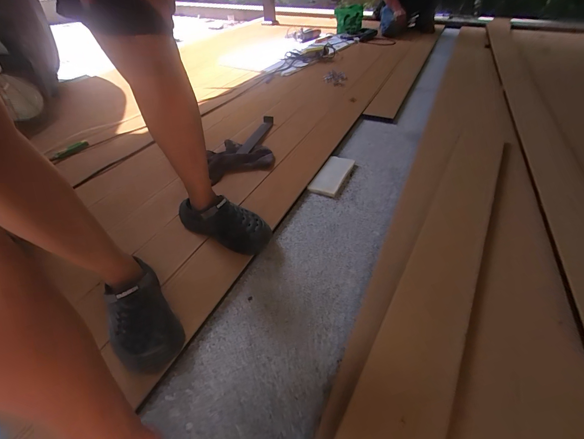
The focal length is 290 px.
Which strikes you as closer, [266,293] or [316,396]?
[316,396]

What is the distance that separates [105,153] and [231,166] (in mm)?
553

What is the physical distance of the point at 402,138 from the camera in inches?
47.35

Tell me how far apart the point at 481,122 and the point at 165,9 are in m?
1.283

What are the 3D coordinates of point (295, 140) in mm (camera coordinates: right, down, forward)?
(19, -369, 1339)

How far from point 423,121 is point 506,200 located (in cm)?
56.0

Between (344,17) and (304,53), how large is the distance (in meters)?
0.709

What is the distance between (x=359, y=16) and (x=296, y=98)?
4.236ft

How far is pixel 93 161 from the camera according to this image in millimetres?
1138

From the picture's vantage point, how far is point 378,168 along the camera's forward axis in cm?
108.1

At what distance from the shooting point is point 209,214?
2.484 ft

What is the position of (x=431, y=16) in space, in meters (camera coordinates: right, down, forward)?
(1.090, -1.585, 2.227)

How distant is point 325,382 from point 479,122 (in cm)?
123.8

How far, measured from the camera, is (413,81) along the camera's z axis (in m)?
1.624

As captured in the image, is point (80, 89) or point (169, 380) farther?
point (80, 89)

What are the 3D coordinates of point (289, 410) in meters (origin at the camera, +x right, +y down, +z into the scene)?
(-0.004, 0.353, 0.528)

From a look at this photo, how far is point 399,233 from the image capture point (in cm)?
84.1

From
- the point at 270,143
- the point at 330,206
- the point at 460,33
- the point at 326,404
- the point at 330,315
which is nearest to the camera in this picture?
the point at 326,404

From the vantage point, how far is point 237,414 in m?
0.528

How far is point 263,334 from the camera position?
63.6 centimetres

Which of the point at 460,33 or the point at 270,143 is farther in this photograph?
the point at 460,33

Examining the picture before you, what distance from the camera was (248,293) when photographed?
2.311 ft

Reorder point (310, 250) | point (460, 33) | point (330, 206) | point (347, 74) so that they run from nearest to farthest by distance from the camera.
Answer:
point (310, 250)
point (330, 206)
point (347, 74)
point (460, 33)
